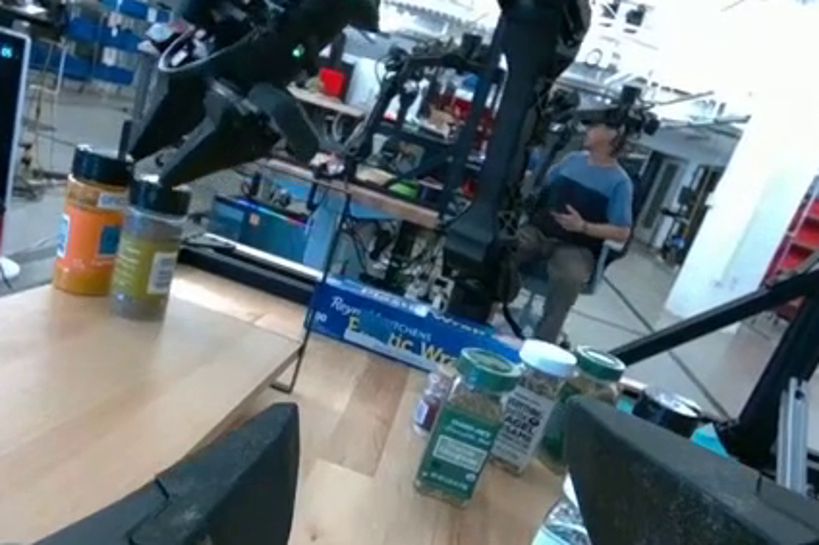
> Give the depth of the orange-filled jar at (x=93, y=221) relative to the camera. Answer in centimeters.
The orange-filled jar at (x=93, y=221) sits about 47.2 cm away.
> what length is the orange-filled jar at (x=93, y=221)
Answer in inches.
4.4 in, roughly.
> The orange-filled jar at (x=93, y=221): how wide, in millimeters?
Maybe 43 mm.
